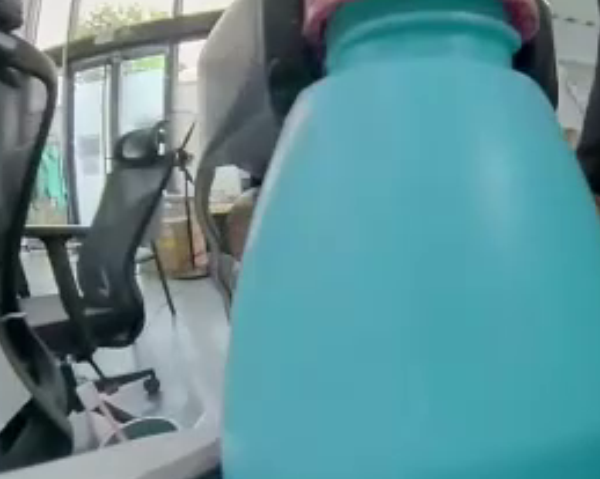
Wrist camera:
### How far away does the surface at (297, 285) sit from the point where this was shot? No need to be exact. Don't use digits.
Seven centimetres.

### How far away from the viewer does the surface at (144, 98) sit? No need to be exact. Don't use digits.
Four hundred thirty-two centimetres.

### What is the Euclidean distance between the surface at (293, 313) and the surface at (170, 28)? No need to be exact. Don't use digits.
Four hundred eighty-nine centimetres.

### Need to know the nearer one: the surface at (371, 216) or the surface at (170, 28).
The surface at (371, 216).

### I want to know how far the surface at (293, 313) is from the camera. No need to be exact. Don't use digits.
Seven centimetres.

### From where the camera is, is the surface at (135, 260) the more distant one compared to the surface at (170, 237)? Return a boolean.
False

